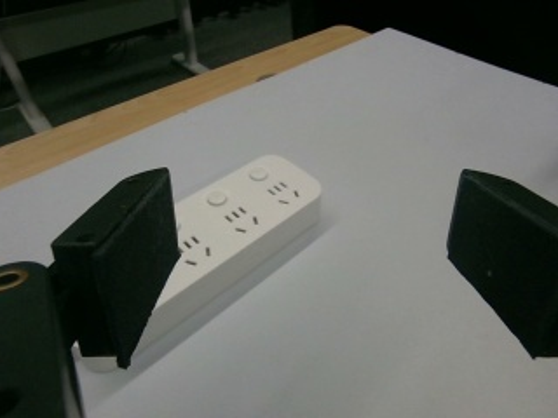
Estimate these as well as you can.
Judge whether the surface at 520,312 lies more than 50 mm away from the camera. (yes/no)
=> Yes
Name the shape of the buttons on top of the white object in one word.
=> Round
Depth to the surface at 102,93, please. (Unit: millimeters) Answer in a sentence.
=> Relative to the camera, the surface at 102,93 sits at a depth of 1664 mm.
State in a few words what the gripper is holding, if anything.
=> Nothing; its jaws are open.
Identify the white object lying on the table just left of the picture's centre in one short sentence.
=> It is a white power strip with several sockets.
